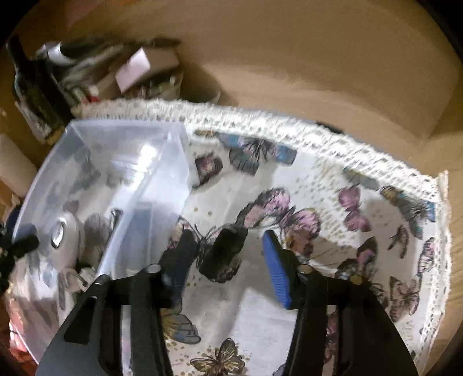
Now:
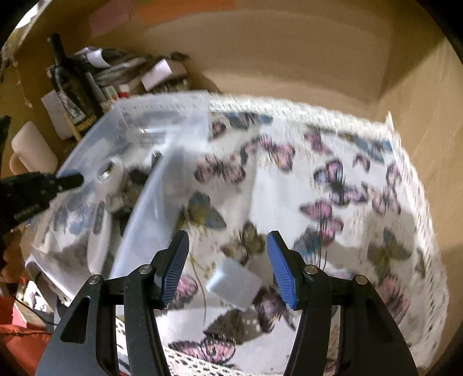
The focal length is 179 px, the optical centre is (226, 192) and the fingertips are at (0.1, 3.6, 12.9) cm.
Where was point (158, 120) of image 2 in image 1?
[128, 145]
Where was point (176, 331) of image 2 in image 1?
out of view
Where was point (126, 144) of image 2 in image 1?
[93, 172]
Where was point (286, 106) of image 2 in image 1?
[318, 134]
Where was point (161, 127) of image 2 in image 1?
[131, 157]
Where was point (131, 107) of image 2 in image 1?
[89, 130]
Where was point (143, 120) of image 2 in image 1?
[109, 143]
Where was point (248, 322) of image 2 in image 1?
out of view
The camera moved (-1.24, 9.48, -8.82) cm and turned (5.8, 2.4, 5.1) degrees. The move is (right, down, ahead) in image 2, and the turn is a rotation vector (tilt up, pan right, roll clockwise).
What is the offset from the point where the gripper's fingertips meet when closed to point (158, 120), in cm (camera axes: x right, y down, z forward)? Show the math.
Same point in image 1: (128, 145)
Lens distortion: too large to triangulate
Depth by eye ≈ 25.6 cm
Right of the camera ≈ -11.0 cm
Down from the camera ≈ -11.5 cm
From the fingertips = (right, down, depth) − fingertips = (-11.0, -11.5, 25.6) − (0.1, 3.6, 12.9) = (-11.1, -15.1, 12.7) cm
Is that point where the fingertips would close? no
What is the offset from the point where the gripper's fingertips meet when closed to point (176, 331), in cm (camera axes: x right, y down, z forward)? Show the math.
Same point in image 1: out of view, so can't triangulate
Depth by eye ≈ 11.8 cm
Right of the camera ≈ -4.4 cm
Down from the camera ≈ 12.4 cm
From the fingertips = (right, down, depth) − fingertips = (-4.4, 12.4, 11.8) − (0.1, 3.6, 12.9) = (-4.5, 8.8, -1.1) cm
Is that point where the fingertips would close? no
